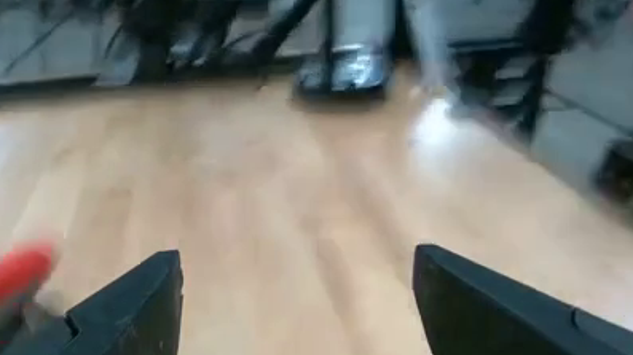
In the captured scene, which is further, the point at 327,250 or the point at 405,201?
the point at 405,201

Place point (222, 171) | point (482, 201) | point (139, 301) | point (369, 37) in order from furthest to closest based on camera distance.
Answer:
1. point (369, 37)
2. point (222, 171)
3. point (482, 201)
4. point (139, 301)

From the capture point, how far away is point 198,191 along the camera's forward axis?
45.1 cm

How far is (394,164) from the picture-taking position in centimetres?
49.5

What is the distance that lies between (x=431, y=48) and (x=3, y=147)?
0.545 metres

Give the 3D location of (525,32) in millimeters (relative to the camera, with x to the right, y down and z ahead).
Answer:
(310, -219, 822)

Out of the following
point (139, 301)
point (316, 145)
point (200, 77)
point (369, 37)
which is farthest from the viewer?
point (369, 37)

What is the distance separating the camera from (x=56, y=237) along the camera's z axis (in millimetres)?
387

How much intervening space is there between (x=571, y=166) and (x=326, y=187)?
0.714 ft

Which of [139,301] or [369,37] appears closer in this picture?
[139,301]

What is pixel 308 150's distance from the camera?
1.715 ft

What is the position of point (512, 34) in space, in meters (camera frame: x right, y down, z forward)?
(0.295, -0.219, 0.830)

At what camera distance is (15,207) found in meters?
0.428

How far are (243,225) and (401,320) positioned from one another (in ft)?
0.485

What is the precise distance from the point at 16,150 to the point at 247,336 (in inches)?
15.58

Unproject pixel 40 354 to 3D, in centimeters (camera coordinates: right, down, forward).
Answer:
(-3.4, 2.2, 6.0)

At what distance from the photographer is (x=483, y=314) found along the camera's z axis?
0.084 meters

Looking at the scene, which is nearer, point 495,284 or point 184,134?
point 495,284

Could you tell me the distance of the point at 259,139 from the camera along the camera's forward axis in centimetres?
54.9

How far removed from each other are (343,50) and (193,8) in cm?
32.9

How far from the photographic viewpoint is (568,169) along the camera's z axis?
18.89 inches

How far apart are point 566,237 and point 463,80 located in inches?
18.27

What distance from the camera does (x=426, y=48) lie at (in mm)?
705
